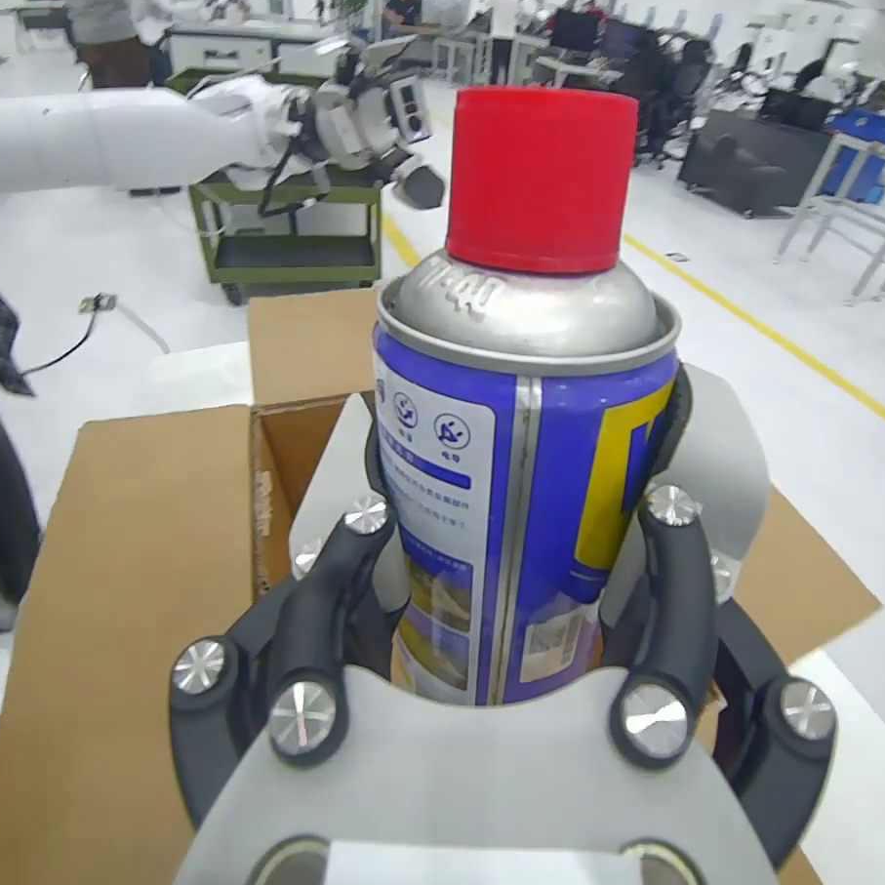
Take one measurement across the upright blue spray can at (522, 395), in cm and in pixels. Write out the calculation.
Physical size ≈ 6.5 cm
Edge pixels: (375, 397), (690, 393)
Size in the image = sqrt((690 - 375)^2 + (397 - 393)^2) = 315 px
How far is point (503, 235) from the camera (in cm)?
8.1
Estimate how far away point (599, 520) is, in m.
0.094
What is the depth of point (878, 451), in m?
1.700
